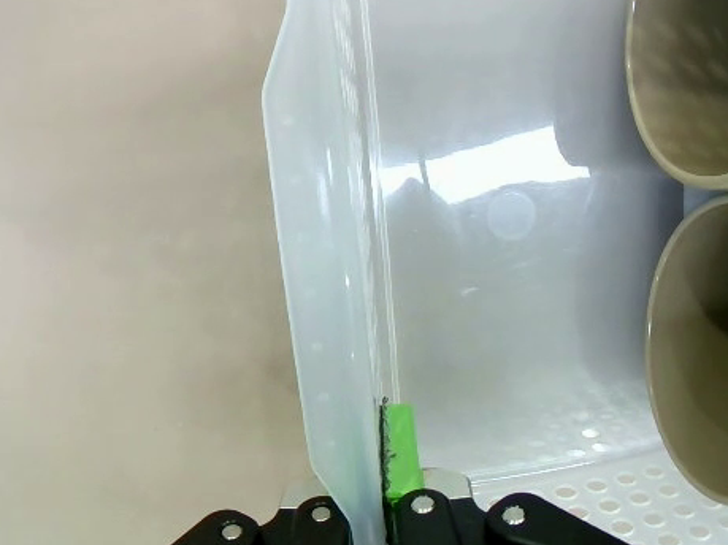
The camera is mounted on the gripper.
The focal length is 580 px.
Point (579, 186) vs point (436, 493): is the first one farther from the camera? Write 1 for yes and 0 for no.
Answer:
1
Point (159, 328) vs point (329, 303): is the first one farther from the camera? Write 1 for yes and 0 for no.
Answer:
1
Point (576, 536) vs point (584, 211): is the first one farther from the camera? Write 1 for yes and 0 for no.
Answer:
0
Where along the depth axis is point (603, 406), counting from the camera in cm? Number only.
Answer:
19.4
